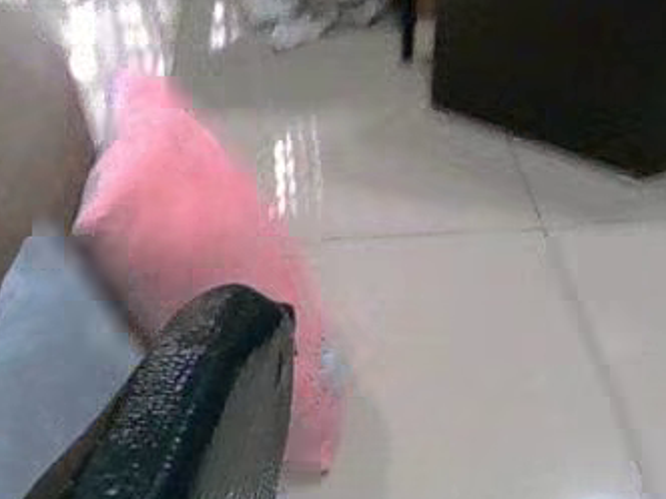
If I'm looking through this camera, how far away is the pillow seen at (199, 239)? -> 62.6cm
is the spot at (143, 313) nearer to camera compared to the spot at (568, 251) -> yes
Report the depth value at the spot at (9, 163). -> 57.7cm
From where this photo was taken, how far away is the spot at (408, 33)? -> 135.6cm
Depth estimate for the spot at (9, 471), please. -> 43.0cm
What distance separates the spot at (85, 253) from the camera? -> 54.8cm
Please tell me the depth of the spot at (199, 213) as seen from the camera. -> 63.5cm
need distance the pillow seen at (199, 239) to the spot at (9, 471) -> 23.7cm
